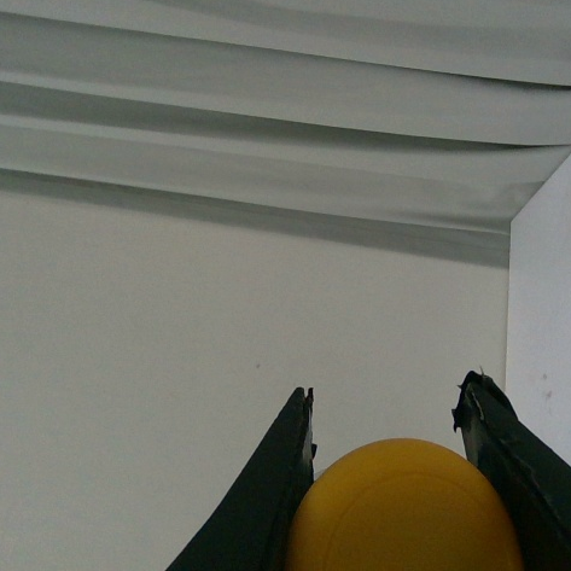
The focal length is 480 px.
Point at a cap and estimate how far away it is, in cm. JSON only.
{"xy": [406, 506], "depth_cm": 6.9}
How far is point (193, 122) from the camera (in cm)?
63.3
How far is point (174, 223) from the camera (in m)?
0.874
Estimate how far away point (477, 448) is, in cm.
8.8
